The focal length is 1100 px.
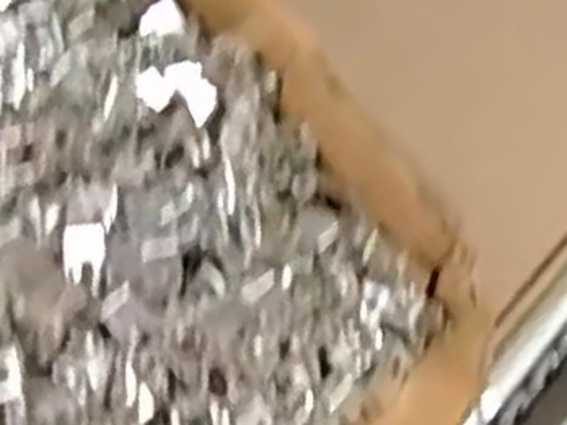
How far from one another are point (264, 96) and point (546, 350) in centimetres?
12.9

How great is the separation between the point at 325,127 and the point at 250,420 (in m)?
0.086

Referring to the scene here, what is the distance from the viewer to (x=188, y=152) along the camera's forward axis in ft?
1.050

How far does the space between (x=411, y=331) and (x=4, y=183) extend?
0.381 feet

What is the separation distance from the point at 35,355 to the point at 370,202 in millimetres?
101

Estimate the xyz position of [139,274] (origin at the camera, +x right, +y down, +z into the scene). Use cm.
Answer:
(-3.7, 1.6, 29.1)

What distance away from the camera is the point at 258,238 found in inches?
11.91

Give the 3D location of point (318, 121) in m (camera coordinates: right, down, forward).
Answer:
(0.010, -0.026, 0.318)

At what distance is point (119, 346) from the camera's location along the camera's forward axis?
0.959 ft

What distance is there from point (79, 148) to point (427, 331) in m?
0.108

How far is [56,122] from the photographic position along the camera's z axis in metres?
0.303

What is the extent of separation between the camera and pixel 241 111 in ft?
1.059

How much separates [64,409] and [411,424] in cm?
8.6

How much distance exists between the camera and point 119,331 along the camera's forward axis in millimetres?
293

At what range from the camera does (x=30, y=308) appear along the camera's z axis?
28.3cm

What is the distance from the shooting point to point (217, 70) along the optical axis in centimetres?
33.2

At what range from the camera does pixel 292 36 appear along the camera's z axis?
0.320 meters

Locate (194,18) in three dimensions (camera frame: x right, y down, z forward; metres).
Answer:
(-0.028, -0.061, 0.347)
